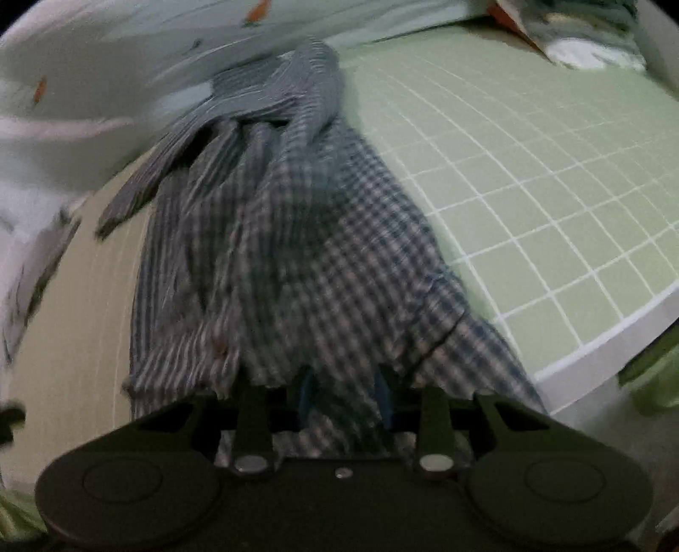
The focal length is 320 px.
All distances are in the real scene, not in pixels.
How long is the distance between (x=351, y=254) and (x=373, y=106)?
225mm

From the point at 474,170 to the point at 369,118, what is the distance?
147 millimetres

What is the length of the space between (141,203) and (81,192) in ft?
1.345

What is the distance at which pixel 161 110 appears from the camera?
19.26 inches

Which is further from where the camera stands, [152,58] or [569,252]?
[152,58]

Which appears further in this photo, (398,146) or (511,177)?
(398,146)

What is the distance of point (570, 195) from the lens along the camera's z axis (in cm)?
18.6

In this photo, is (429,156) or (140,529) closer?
(140,529)

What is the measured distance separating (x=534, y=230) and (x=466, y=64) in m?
0.342

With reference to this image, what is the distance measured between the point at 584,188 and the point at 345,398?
0.236 metres

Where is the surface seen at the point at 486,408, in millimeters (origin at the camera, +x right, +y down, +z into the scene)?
(38, 30, 75)

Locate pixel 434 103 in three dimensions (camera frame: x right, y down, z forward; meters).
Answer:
(0.101, -0.214, 0.296)

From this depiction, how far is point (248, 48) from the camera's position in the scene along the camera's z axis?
44.2 centimetres

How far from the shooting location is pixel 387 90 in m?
0.339

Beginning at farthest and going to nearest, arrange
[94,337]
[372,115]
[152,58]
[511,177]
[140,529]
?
[152,58], [372,115], [94,337], [511,177], [140,529]

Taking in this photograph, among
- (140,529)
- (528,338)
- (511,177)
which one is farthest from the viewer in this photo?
(511,177)

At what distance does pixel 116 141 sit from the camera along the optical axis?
492 mm

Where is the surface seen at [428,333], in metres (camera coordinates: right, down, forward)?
(0.042, 0.019, 0.150)

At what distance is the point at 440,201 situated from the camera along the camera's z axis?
0.216m

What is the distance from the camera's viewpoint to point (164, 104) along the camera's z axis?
48.0cm

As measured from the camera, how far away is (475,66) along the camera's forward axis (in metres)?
0.338

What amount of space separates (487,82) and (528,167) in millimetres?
193

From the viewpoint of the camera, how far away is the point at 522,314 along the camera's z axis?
6.17 inches
